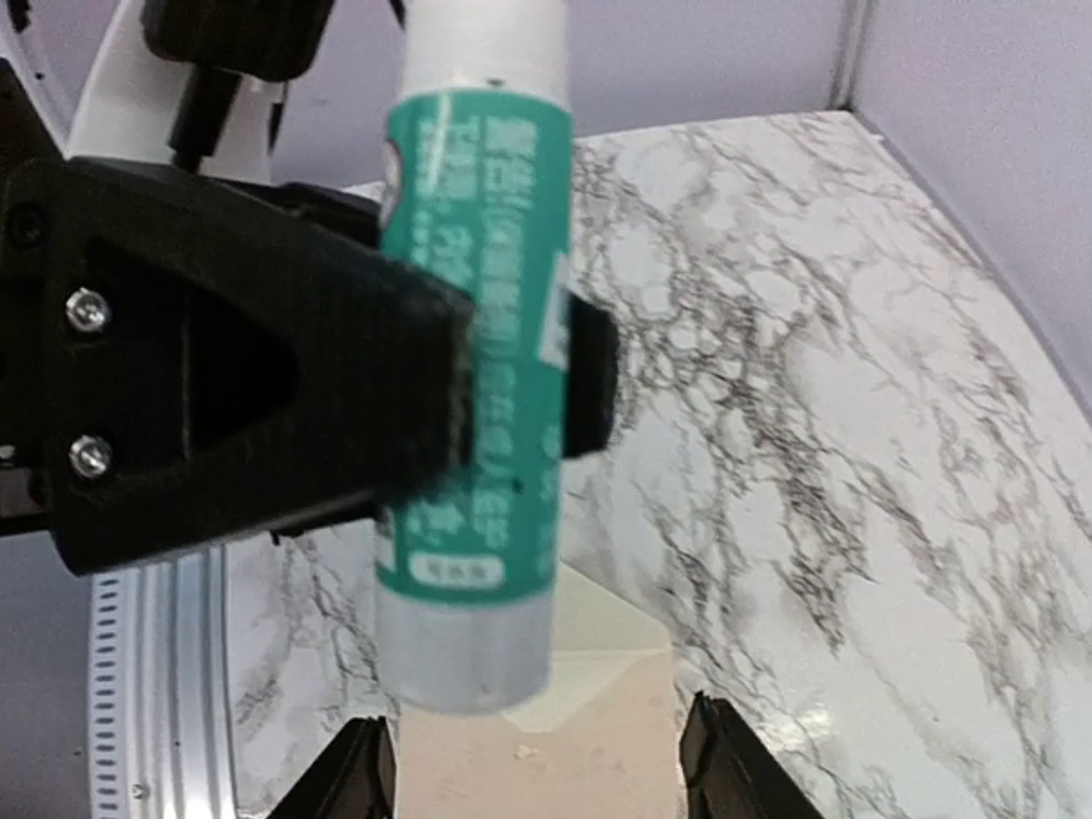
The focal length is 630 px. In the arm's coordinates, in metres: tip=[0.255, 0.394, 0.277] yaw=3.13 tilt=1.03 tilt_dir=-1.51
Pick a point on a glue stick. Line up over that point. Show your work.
Glue stick: at (517, 363)
Going straight down, the gripper lands at: (522, 747)
Offset right in the picture ~ 0.008 m
Offset up in the picture ~ 0.027 m
Picture right, in the arm's axes = (cos(yaw), sin(yaw)) = (cos(3.13), sin(3.13)) = (-1.000, 0.012)
Picture up, in the arm's axes = (-sin(yaw), cos(yaw)) = (-0.012, -1.000)
Move = offset right * picture right + offset up * picture up = 0.008 * (-1.000, 0.012) + 0.027 * (-0.012, -1.000) = (-0.008, -0.027) m
Goal = tip + move = (0.255, 0.394) + (-0.008, -0.027) = (0.247, 0.367) m
Length of the move = sqrt((-0.008)**2 + (-0.027)**2) = 0.028 m
Lined up before moving (within 0.02 m)? 0.028 >= 0.02, so no
